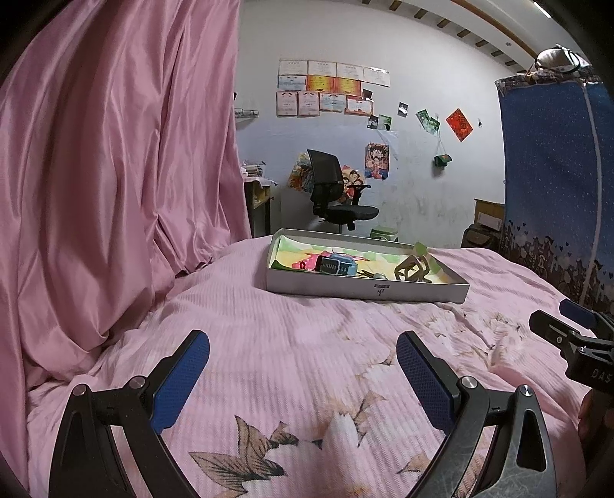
(1) Give me the depth of point [331, 165].
Solution: 193.1 cm.
(2) Give me the depth of point [285, 399].
Solution: 13.7 cm.
(3) Give me the depth of point [172, 370].
Solution: 7.4 cm.
